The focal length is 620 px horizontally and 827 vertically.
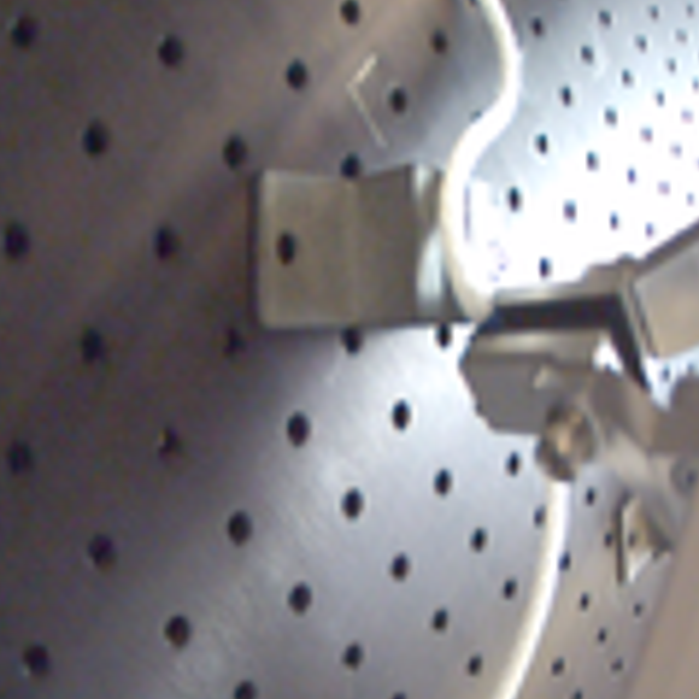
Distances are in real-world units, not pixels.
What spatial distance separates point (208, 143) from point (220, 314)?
0.100ft

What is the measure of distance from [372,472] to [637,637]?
7.48 inches

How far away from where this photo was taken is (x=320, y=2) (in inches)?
6.17

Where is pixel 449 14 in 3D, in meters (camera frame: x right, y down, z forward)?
(0.032, -0.081, 0.185)

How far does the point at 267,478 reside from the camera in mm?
152

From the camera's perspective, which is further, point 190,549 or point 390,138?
point 390,138

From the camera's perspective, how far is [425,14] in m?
0.179

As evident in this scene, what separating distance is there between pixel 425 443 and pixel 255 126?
85 millimetres

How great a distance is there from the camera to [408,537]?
0.591ft

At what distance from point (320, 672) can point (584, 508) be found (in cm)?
12.9

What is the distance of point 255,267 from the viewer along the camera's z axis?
0.147m

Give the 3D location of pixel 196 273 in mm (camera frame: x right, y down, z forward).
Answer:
(-35, -13, 140)

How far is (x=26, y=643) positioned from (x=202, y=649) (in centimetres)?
4.3

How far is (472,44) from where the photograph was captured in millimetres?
191

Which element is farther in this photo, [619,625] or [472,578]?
[619,625]

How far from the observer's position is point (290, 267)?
0.494ft

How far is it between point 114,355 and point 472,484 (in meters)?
0.118

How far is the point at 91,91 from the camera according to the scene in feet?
0.404

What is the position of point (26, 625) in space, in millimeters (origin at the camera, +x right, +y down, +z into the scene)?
(-70, 45, 117)

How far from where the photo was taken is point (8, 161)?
11.3 cm

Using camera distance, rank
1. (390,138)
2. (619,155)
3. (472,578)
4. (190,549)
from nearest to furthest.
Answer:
(190,549) → (390,138) → (472,578) → (619,155)

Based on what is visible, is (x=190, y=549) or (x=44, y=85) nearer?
(x=44, y=85)

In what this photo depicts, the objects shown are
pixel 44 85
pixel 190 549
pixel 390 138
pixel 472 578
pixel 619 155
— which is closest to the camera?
pixel 44 85
